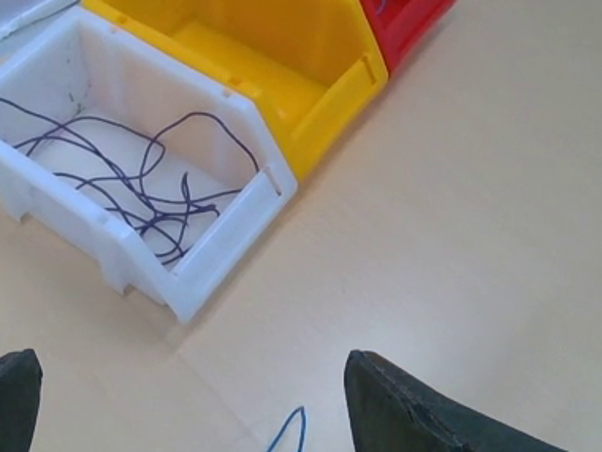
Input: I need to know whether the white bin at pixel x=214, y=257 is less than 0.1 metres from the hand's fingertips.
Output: no
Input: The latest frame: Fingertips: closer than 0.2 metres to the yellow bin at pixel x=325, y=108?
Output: no
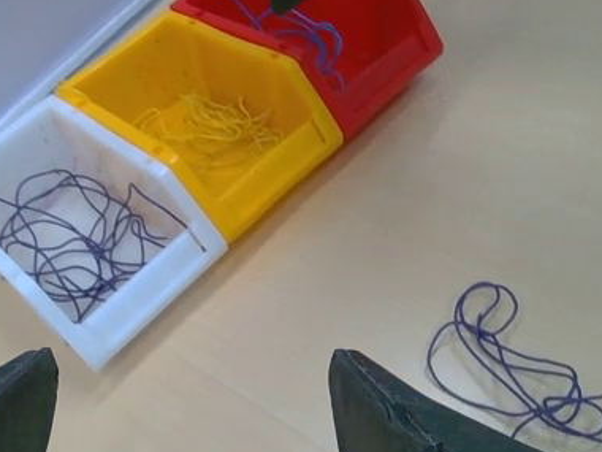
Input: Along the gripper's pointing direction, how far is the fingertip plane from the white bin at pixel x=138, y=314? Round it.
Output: 0.16 metres or so.
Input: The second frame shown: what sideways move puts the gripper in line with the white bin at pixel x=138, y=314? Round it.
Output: Roughly 0.04 metres to the left.
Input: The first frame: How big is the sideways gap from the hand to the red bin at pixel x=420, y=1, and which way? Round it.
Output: Maybe 0.16 metres to the right.
